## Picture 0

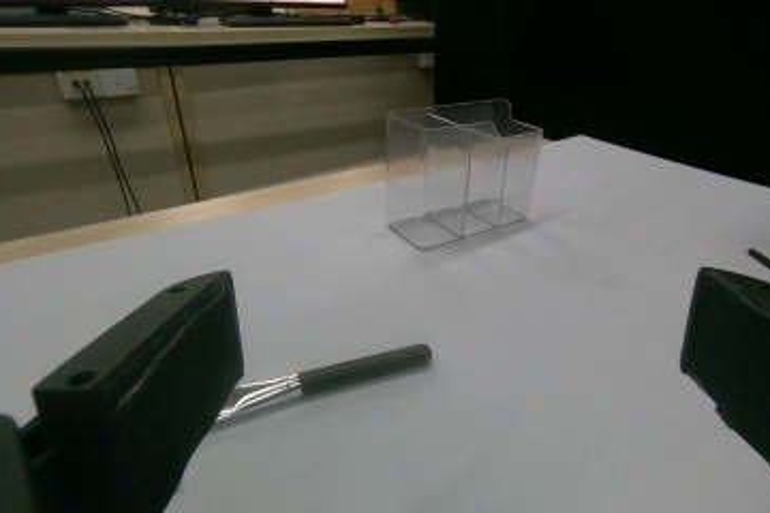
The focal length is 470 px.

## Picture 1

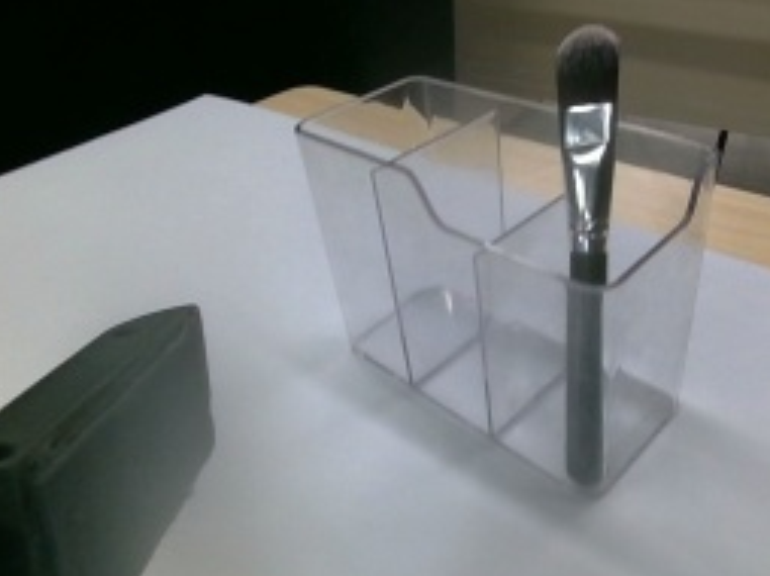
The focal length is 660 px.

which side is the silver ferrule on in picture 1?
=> right
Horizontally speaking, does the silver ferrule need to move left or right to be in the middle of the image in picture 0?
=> right
